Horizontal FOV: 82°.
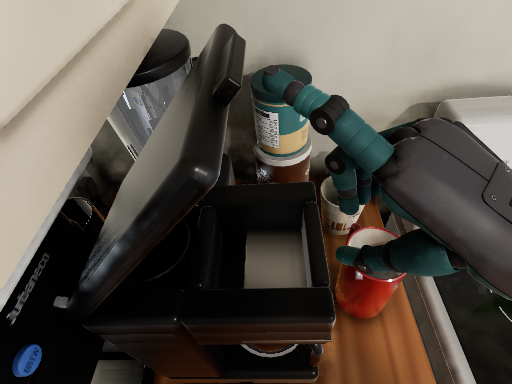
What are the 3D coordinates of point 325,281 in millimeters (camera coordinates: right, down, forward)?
(65, 84, 276)

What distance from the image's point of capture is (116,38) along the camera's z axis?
0.17 meters

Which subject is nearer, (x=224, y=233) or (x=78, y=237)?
(x=78, y=237)

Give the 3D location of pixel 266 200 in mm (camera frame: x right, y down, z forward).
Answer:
(13, 10, 350)

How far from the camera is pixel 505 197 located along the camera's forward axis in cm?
14.0

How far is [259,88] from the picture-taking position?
415 millimetres

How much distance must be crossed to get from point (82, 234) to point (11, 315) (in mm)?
104

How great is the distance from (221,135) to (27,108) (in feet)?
0.25

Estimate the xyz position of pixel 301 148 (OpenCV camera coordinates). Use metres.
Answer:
(0.076, -0.072, 0.489)

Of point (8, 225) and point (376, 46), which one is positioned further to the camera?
point (376, 46)

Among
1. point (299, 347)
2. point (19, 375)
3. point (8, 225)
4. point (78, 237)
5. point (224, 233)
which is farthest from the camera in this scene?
point (299, 347)

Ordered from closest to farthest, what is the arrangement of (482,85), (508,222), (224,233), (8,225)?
(8,225), (508,222), (224,233), (482,85)

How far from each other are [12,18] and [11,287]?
0.327 ft

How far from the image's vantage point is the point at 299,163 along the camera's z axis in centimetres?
49.7

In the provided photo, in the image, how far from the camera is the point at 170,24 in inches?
17.60

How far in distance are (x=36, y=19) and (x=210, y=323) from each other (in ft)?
0.80

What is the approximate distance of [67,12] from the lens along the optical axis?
0.10 m

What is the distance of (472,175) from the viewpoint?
14.4cm

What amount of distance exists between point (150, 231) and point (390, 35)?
1.568ft

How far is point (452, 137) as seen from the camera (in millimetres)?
156

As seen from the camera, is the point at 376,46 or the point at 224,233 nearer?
the point at 224,233

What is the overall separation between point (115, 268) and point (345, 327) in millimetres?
465

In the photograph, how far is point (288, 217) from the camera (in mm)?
369
